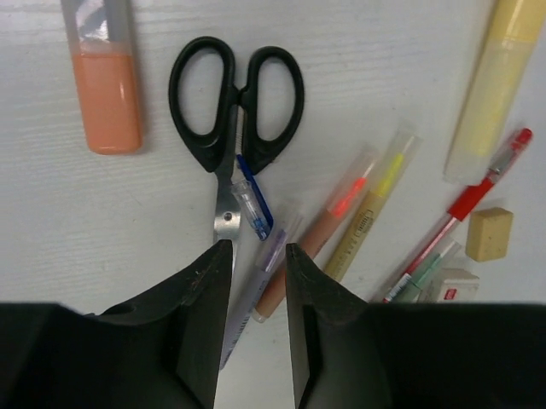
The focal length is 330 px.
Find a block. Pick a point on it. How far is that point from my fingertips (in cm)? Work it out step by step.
Where the fingertips would meet: at (257, 247), depth ≈ 14.9 cm
Block: at (490, 226), depth ≈ 20.9 cm
Forward = object depth − fingertip depth = 20.9 − 14.9 = 6.0 cm
Right of the fingertips ≈ 14.5 cm
Down from the fingertips ≈ -0.6 cm
Straight-line distance = √(forward² + right² + down²) = √(6.0² + 14.5² + (-0.6)²) = 15.7 cm
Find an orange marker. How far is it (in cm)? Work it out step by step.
Position in the image: (97, 25)
Opposite edges: (75, 78), (134, 72)
Size in pixels = √((134 − 75)² + (78 − 72)²) = 59 px
True size ≈ 2.3 cm
Depth = focal length × true size ÷ size in pixels = 330 × 2.3 ÷ 59 = 12.9 cm
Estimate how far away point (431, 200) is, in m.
0.206
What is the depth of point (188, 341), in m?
0.077
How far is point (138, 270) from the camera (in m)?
0.186
